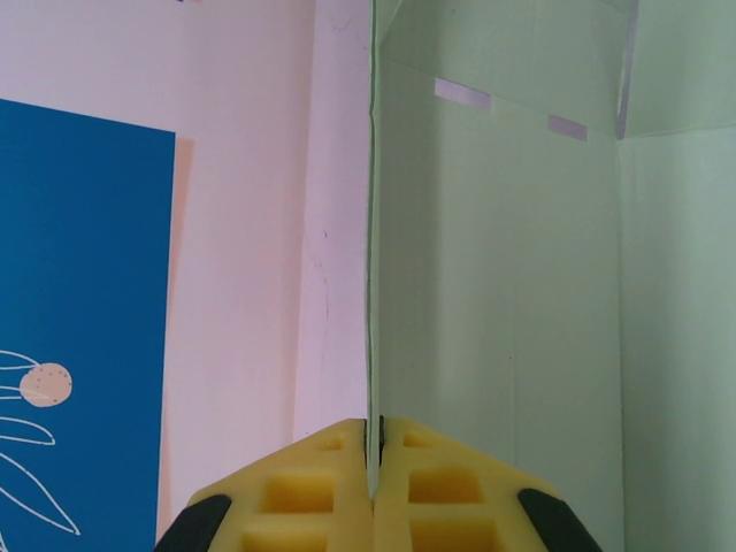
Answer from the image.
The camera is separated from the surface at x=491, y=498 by 62 mm.
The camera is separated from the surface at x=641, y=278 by 185 mm.
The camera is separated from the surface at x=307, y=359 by 444 mm.
